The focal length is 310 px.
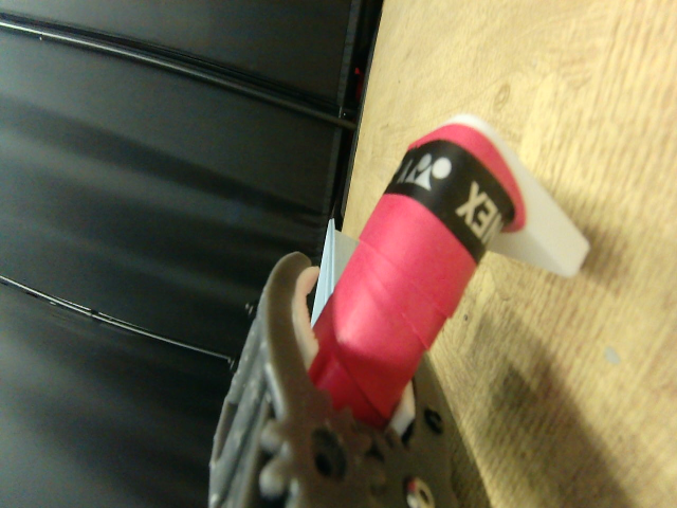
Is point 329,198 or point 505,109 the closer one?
point 505,109

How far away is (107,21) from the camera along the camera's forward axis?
56.2 cm

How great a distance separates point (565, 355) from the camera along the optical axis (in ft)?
0.225

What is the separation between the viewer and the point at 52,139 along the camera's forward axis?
60.2cm

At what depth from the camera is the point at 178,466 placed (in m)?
0.598

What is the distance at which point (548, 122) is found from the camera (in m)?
0.083

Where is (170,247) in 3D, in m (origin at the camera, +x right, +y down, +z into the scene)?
(-0.304, 0.038, 0.635)

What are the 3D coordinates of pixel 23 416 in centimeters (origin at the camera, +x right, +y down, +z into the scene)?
(-59.7, 37.7, 61.0)

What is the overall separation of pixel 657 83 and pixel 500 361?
74mm

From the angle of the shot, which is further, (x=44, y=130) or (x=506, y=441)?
(x=44, y=130)

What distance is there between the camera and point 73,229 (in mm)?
631

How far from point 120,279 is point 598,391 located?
0.752 meters

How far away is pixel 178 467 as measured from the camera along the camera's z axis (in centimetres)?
59.7

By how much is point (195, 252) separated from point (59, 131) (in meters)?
0.342

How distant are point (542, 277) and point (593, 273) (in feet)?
0.048

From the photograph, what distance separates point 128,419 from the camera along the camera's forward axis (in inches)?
23.92

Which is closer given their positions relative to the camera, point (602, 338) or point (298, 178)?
point (602, 338)
